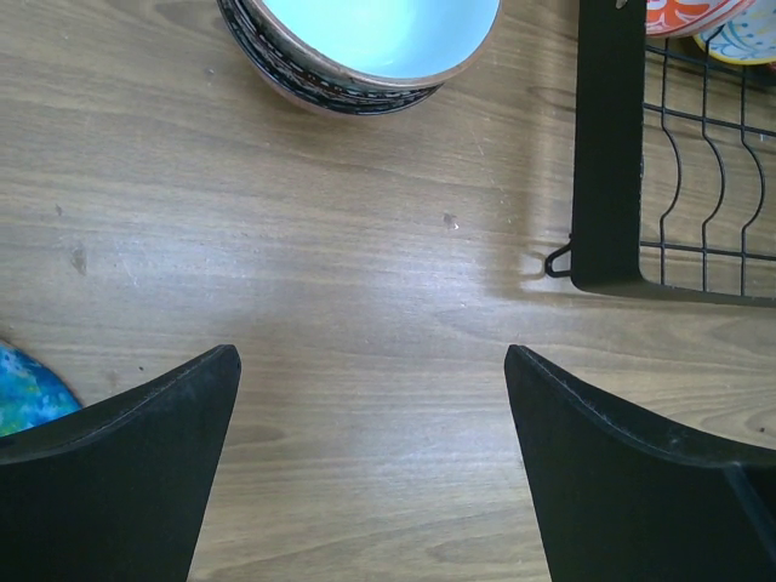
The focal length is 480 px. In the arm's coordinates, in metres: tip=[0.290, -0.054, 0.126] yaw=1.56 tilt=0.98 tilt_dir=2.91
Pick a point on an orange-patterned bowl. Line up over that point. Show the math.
Orange-patterned bowl: pixel (707, 18)
Spot straight below the gripper: (314, 346)
Error right in the picture ≈ 0.201 m
Error up in the picture ≈ 0.178 m
Picture right, in the arm's axes = (cos(yaw), sin(yaw)) = (cos(1.56), sin(1.56)) = (0.011, 1.000)
Picture up, in the arm's axes = (-sin(yaw), cos(yaw)) = (-1.000, 0.011)
Move = error right · picture right + error up · picture up = 0.201 · (0.011, 1.000) + 0.178 · (-1.000, 0.011) = (-0.176, 0.203) m
New position = tip + move = (0.290, -0.054) + (-0.176, 0.203) = (0.114, 0.149) m
Distance to move = √((-0.176)² + 0.203²) = 0.269 m
Already lined up (within 0.02 m)? 0.269 ≥ 0.02, so no
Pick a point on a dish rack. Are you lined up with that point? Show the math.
Dish rack: pixel (674, 211)
Spot straight below the gripper: (314, 346)
Error right in the picture ≈ 0.253 m
Error up in the picture ≈ 0.093 m
Picture right, in the arm's axes = (cos(yaw), sin(yaw)) = (cos(1.56), sin(1.56)) = (0.011, 1.000)
Picture up, in the arm's axes = (-sin(yaw), cos(yaw)) = (-1.000, 0.011)
Move = error right · picture right + error up · picture up = 0.253 · (0.011, 1.000) + 0.093 · (-1.000, 0.011) = (-0.090, 0.254) m
New position = tip + move = (0.290, -0.054) + (-0.090, 0.254) = (0.200, 0.200) m
Distance to move = √((-0.090)² + 0.254²) = 0.269 m
Lined up (within 0.02 m)? 0.269 ≥ 0.02, so no
